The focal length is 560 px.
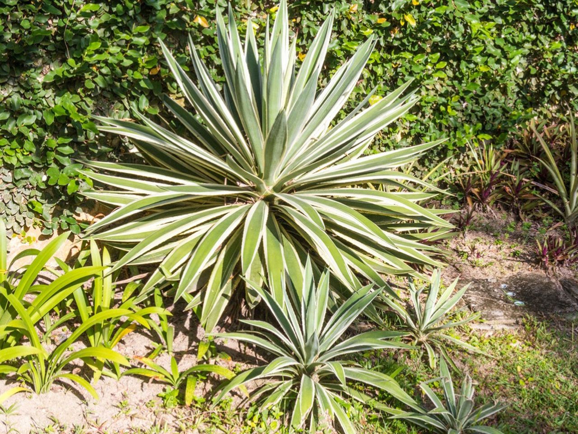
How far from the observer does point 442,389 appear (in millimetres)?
2994

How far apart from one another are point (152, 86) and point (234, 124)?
74 cm

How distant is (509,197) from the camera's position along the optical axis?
4.71 meters

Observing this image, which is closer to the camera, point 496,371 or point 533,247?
point 496,371

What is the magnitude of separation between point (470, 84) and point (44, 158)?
3405mm

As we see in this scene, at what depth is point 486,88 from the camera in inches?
193

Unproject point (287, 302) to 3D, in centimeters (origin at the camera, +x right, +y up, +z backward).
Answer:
(-1, -43, -280)

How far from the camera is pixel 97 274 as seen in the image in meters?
3.12

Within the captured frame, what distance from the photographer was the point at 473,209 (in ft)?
14.8

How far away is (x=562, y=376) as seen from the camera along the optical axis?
10.3 feet

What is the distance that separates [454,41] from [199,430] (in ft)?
11.9

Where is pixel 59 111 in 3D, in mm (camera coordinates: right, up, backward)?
(-1413, 646, -3430)

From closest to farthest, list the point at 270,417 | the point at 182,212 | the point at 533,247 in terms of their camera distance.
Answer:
the point at 270,417 < the point at 182,212 < the point at 533,247

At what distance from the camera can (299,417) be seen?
2582 millimetres

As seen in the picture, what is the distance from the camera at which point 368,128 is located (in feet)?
11.4

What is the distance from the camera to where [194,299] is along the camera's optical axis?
10.0ft

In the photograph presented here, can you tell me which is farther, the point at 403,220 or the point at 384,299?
the point at 403,220

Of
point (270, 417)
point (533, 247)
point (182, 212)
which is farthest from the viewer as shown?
point (533, 247)

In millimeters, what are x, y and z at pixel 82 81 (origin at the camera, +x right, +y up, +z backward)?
(-1315, 861, -3547)

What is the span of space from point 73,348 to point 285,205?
1.41 meters

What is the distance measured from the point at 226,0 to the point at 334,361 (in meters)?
2.50

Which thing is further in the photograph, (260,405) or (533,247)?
(533,247)

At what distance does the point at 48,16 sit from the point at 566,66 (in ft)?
14.2
